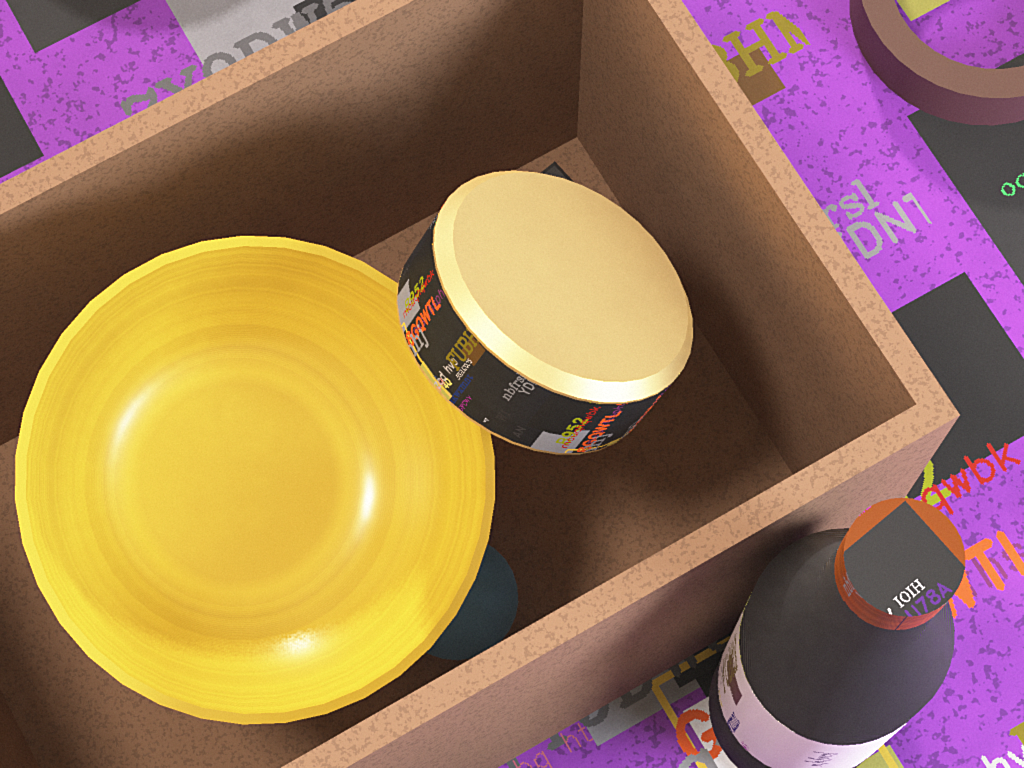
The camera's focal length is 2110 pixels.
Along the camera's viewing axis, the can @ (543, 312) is 59.9 cm out.
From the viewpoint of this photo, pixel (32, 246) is 64.4 cm away.
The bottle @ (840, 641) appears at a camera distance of 56.1 cm.
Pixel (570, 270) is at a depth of 61.5 cm.
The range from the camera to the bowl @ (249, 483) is 64.4 cm.
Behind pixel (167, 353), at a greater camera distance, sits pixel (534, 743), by 9.6 cm.
